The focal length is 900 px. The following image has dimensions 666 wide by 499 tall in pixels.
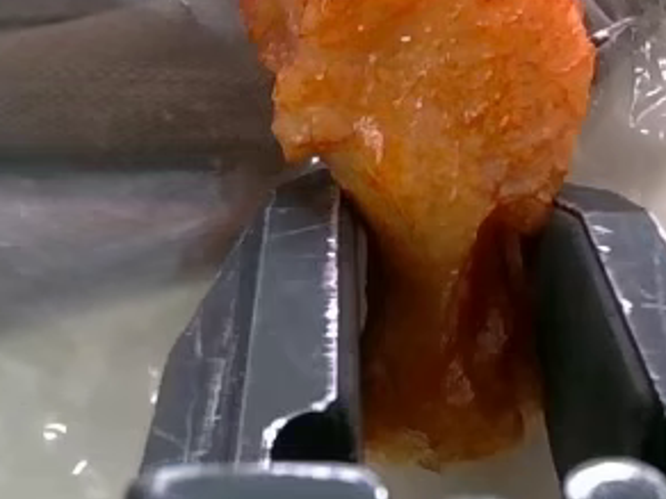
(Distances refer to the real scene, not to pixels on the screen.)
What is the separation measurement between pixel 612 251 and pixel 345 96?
0.091 ft

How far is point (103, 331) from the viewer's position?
0.11 metres

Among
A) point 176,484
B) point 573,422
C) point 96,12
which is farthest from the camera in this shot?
point 96,12

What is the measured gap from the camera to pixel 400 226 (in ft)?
0.28

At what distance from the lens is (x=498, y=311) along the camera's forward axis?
0.09 metres

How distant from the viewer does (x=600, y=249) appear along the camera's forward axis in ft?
0.26

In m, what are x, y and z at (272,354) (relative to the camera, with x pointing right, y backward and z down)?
(-0.004, -0.067, 0.008)

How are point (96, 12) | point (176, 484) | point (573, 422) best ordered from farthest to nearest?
point (96, 12) > point (573, 422) > point (176, 484)

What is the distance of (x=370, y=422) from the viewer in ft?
0.30

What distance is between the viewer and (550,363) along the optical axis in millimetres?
86

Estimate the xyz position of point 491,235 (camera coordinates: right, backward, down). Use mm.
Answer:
(15, -85, -1)

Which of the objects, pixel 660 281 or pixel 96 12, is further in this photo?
pixel 96 12

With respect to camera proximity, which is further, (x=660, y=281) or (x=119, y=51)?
(x=119, y=51)

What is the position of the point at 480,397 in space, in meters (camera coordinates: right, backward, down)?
(0.015, -0.090, 0.015)

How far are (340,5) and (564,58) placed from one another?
0.070 feet

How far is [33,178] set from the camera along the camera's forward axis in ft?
0.35

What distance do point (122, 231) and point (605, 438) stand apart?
0.06 m

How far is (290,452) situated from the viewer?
6.3cm

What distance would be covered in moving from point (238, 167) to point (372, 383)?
3.2 centimetres

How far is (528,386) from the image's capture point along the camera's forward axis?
3.63 inches

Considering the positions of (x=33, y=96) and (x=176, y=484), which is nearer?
(x=176, y=484)
